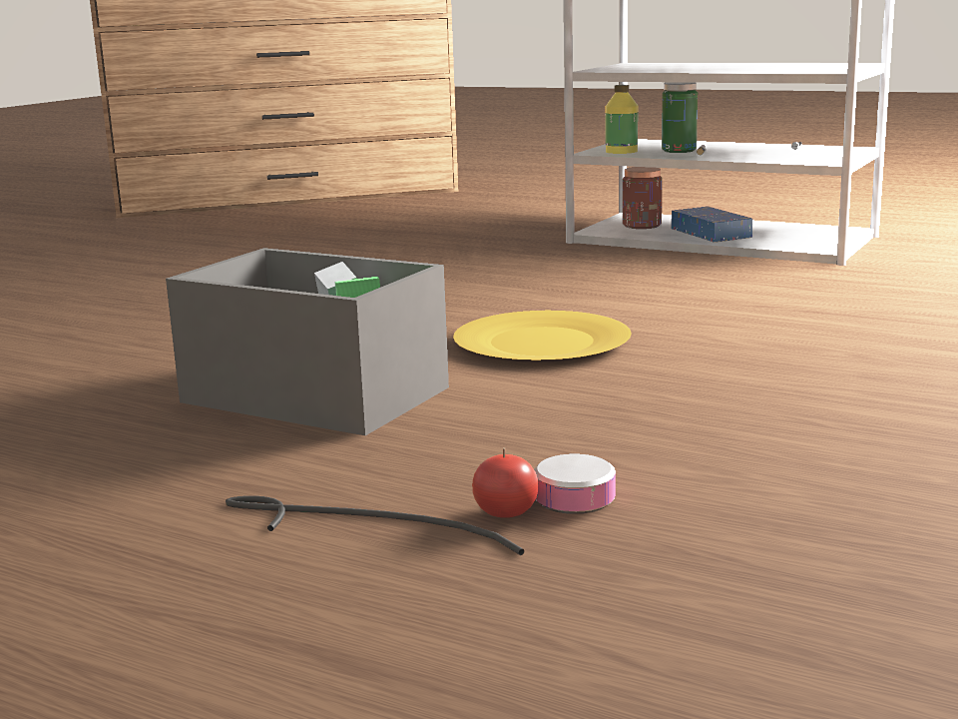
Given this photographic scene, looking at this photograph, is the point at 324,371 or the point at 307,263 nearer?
the point at 324,371

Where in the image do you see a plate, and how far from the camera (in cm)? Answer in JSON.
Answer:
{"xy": [542, 335], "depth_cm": 183.7}

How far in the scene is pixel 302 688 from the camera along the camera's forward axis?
933mm

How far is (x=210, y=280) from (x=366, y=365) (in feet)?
0.998

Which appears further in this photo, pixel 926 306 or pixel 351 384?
pixel 926 306

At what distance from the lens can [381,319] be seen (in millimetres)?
1459

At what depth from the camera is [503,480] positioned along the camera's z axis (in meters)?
1.187

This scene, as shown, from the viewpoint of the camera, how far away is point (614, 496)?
1.245 meters

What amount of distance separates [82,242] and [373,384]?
4.823 ft

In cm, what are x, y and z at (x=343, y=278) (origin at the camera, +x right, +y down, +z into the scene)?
(-17.7, -10.6, 156.7)

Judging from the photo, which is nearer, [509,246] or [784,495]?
[784,495]

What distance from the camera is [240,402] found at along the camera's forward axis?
5.068ft

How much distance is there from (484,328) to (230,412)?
46.7 cm

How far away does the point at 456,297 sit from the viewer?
209.6 cm

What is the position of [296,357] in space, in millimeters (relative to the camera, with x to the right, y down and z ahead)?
(-225, -3, 1477)

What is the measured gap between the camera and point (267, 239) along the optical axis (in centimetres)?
264.7

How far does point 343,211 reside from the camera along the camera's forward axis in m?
2.953

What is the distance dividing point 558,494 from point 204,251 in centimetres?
153.0
